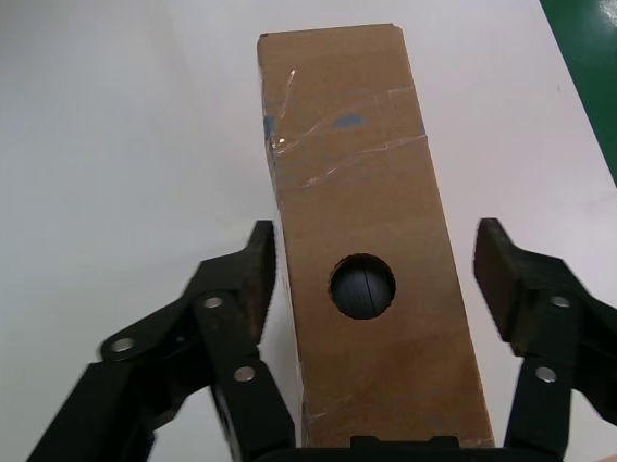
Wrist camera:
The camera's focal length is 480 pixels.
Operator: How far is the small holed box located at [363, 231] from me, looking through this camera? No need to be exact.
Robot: 14 centimetres
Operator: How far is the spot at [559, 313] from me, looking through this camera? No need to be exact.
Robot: 10 centimetres
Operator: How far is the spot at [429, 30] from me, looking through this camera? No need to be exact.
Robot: 42 centimetres
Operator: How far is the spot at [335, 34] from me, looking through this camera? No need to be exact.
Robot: 16 centimetres
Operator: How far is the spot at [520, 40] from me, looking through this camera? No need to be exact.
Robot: 41 centimetres
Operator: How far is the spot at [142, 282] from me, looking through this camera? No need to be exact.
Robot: 37 centimetres
